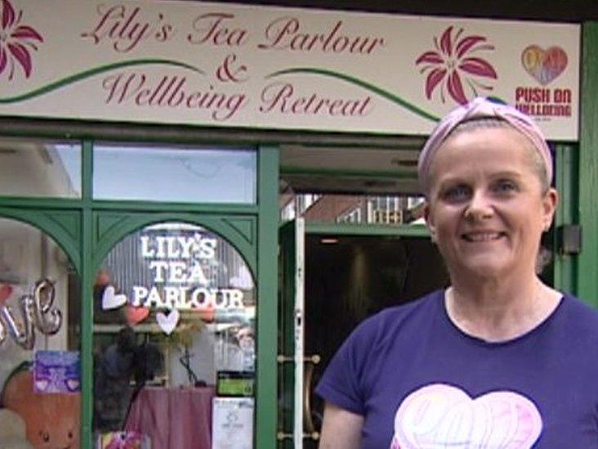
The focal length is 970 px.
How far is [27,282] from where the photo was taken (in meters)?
4.92

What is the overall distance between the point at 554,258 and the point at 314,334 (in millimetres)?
3683

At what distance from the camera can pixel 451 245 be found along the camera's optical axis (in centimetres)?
148

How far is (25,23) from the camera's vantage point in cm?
473

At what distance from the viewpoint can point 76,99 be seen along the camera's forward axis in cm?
473

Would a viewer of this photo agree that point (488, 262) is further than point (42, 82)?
No

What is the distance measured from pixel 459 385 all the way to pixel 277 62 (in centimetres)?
361

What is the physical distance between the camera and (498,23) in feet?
16.8

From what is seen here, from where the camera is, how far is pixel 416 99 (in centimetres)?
503

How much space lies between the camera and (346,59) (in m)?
4.97

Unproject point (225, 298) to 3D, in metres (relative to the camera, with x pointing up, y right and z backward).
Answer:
(-0.39, -0.39, -5.11)

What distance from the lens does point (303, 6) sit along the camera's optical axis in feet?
16.3

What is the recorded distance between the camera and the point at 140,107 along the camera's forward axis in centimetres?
480

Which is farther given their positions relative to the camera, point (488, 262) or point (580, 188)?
point (580, 188)

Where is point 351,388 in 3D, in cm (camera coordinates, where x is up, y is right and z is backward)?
(-27, 9, -162)

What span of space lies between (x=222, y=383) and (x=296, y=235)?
2.85 ft

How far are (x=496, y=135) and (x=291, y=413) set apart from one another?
3.83 meters

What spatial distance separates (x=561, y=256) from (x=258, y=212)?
1.63 metres

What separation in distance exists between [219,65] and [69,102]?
2.49 feet

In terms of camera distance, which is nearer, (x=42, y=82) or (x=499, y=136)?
(x=499, y=136)

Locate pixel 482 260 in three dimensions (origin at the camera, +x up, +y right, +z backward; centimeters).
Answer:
(-5, 28, -147)
